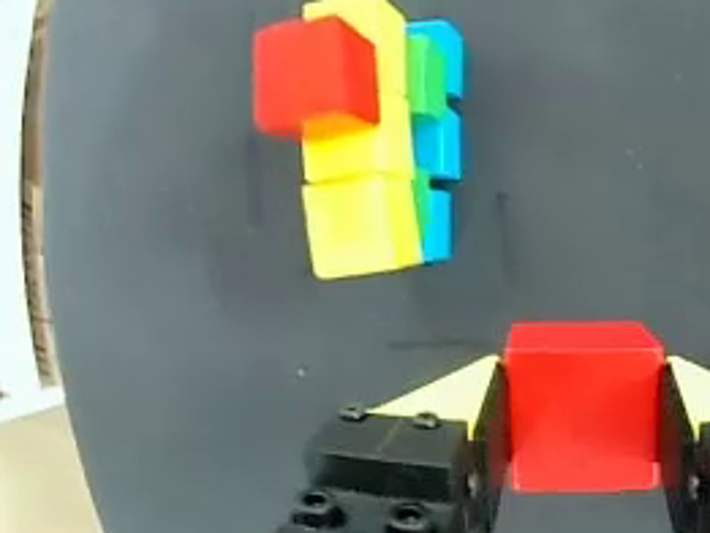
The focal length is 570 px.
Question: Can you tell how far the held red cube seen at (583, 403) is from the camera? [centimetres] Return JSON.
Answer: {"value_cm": 11.0}

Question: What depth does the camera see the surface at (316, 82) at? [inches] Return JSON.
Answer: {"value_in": 6.2}

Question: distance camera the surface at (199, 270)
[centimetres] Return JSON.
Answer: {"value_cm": 32.9}

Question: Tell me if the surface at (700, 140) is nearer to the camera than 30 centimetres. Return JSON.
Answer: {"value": true}

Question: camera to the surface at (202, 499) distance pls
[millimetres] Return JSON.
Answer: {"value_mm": 351}

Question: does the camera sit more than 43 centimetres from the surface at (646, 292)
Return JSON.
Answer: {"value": false}

